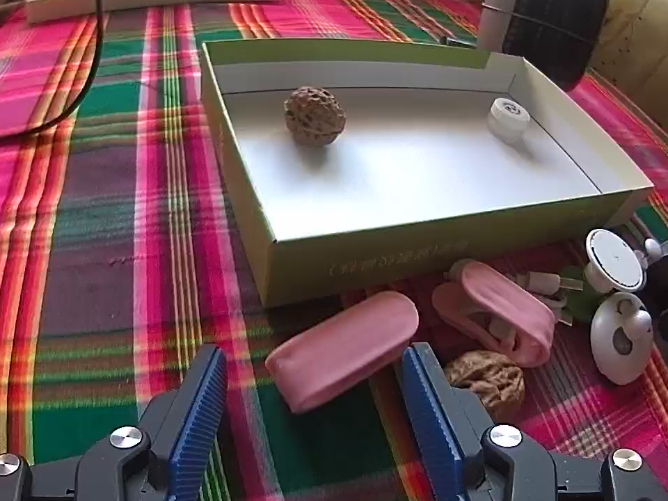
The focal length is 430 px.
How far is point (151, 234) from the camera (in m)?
0.163
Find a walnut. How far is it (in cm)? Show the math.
Location: (314, 115)
Edge pixels: (284, 115), (344, 115)
Size in pixels = 344 - 284 = 60 px
True size ≈ 2.9 cm
Depth = focal length × true size / size in pixels = 430 × 2.9 / 60 = 20.8 cm
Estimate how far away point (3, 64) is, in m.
0.243
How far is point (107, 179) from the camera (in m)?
0.179
